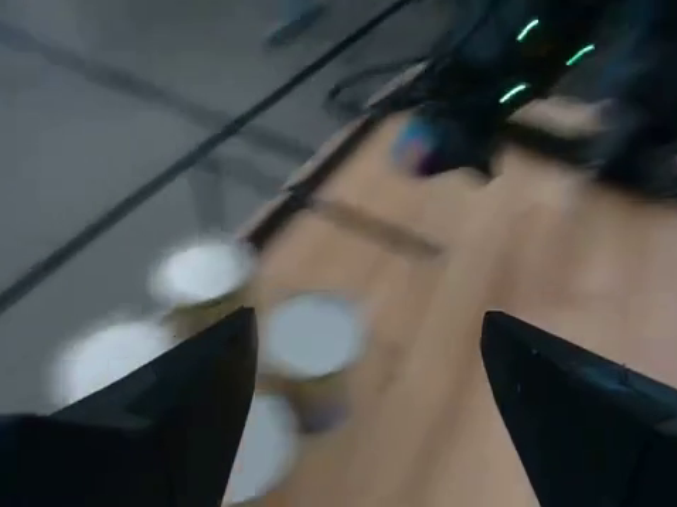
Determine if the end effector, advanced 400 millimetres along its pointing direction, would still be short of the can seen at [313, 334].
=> No.
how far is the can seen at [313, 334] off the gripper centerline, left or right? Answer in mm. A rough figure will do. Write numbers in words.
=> Left by twenty-seven millimetres.
